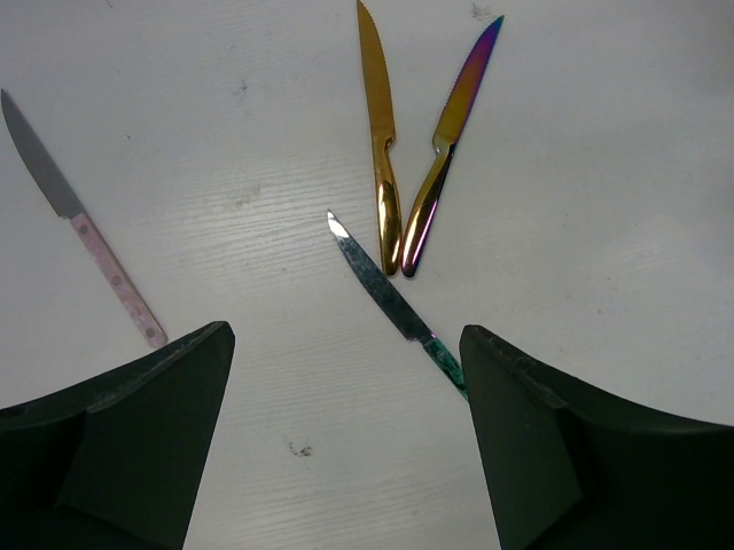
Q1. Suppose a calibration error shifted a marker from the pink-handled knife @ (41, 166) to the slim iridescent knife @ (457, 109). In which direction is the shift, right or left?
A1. right

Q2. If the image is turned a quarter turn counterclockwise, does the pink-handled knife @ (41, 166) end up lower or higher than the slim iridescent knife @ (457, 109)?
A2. lower

